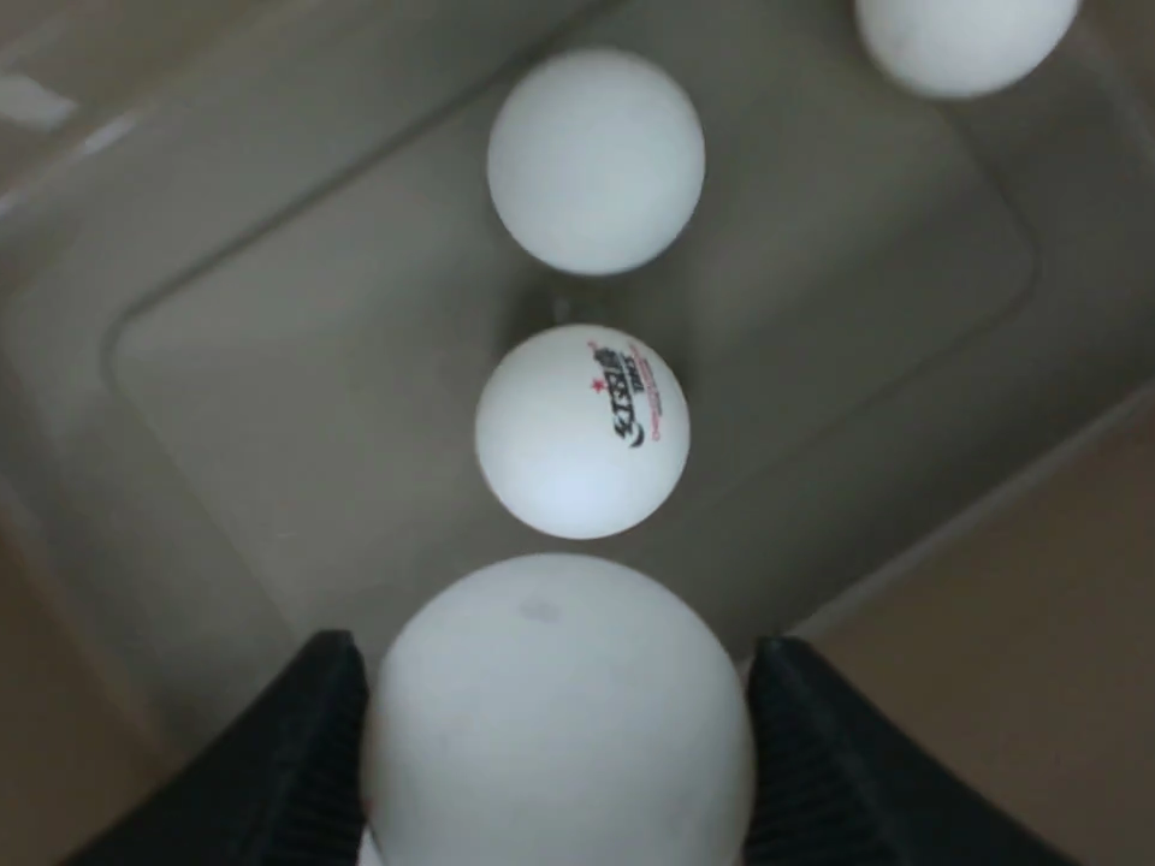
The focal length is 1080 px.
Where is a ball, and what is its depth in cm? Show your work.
Position in the image: (594, 158)
Endpoints: (596, 48), (596, 274)
Size in pixels = 274 - 48 = 226 px
Real size ≈ 3.9 cm
Depth = focal length · real size / size in pixels = 1080 · 3.9 / 226 = 18.6 cm
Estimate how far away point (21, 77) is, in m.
0.189
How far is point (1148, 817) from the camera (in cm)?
15.1
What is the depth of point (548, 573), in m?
0.110
